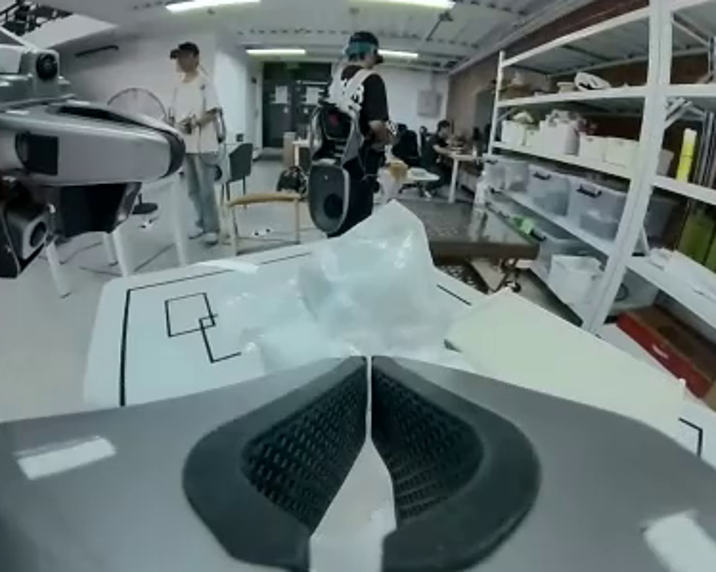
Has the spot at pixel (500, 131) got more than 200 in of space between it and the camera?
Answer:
nope
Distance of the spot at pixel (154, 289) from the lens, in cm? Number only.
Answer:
46.8
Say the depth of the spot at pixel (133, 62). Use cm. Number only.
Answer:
355.0
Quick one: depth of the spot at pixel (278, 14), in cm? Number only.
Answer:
330.3
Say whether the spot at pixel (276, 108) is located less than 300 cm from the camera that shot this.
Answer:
nope
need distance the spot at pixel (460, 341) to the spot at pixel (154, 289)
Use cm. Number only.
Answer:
49.7
